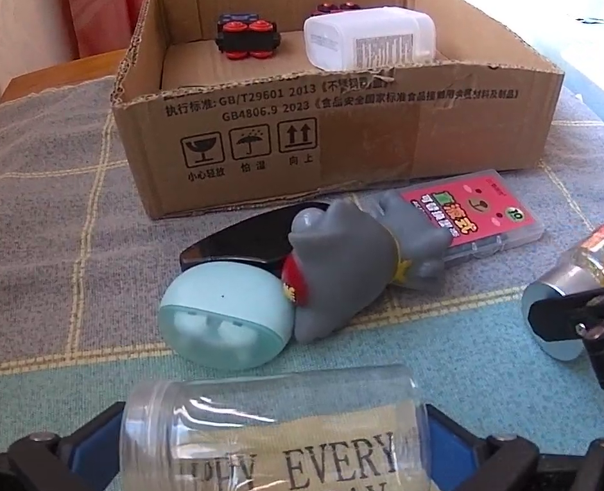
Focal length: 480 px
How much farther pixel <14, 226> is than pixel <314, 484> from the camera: 14 cm.
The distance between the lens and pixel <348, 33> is 31 cm.
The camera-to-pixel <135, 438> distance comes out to 11 cm.
